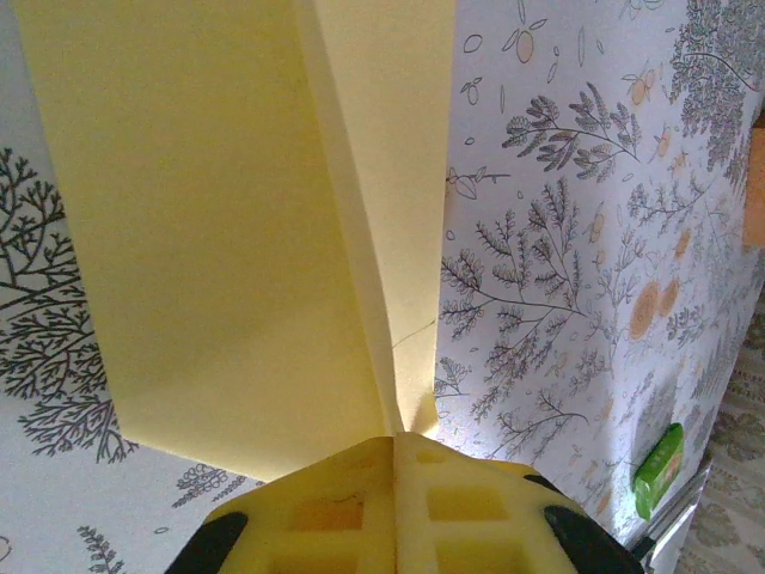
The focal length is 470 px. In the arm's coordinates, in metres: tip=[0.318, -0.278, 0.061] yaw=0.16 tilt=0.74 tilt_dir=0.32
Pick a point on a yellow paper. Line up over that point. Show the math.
Yellow paper: pixel (254, 365)
Going straight down, the gripper lands at: (296, 385)
Offset right in the image ≈ -0.011 m
Offset up in the image ≈ 0.010 m
Image right, in the arm's axes = (cos(yaw), sin(yaw)) = (cos(0.16), sin(0.16)) = (0.987, 0.159)
Image up, in the arm's axes = (-sin(yaw), cos(yaw)) = (-0.159, 0.987)
Move = offset right * image right + offset up * image up = -0.011 * (0.987, 0.159) + 0.010 * (-0.159, 0.987) = (-0.012, 0.008) m
Goal = tip + move = (0.318, -0.278) + (-0.012, 0.008) = (0.306, -0.270) m
Length of the move = sqrt((-0.012)^2 + 0.008^2) = 0.014 m
Lined up before moving (within 0.02 m)? 0.014 < 0.02, so yes
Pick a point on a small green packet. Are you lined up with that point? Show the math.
Small green packet: pixel (660, 469)
Going straight down, the gripper lands at: (296, 385)
Offset right in the image ≈ 0.327 m
Offset up in the image ≈ -0.217 m
Image right, in the arm's axes = (cos(yaw), sin(yaw)) = (cos(0.16), sin(0.16)) = (0.987, 0.159)
Image up, in the arm's axes = (-sin(yaw), cos(yaw)) = (-0.159, 0.987)
Move = offset right * image right + offset up * image up = 0.327 * (0.987, 0.159) + (-0.217) * (-0.159, 0.987) = (0.357, -0.162) m
Goal = tip + move = (0.318, -0.278) + (0.357, -0.162) = (0.675, -0.440) m
Length of the move = sqrt(0.357^2 + (-0.162)^2) = 0.392 m
Lined up (within 0.02 m)? 0.392 >= 0.02, so no
